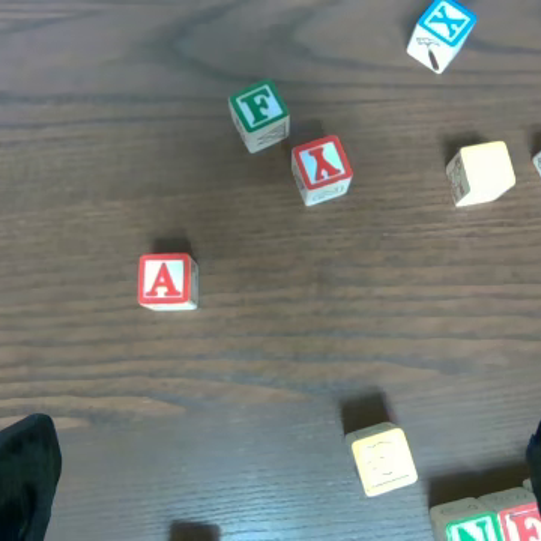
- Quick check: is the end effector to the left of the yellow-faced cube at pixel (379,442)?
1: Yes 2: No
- 1: Yes
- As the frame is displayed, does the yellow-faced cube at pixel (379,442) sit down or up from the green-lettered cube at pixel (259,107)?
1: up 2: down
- 2: down
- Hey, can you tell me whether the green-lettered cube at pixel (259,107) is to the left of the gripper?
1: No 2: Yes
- 2: Yes
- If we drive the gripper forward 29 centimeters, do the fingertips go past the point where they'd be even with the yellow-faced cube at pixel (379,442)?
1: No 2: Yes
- 2: Yes
